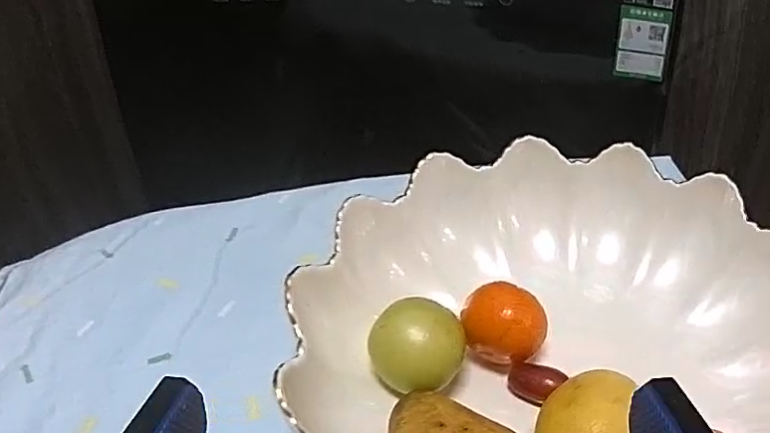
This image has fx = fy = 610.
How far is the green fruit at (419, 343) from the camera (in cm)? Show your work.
Real size: about 4.6 cm
Edges: (368, 349), (465, 338)
Size in the image = sqrt((465 - 368)^2 + (349 - 338)^2) = 98 px
Distance from the camera = focal length * real size / size in the image = 610 * 4.6 / 98 = 28.6 cm
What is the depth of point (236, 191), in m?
0.694
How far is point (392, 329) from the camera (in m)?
0.282
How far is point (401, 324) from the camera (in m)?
0.282
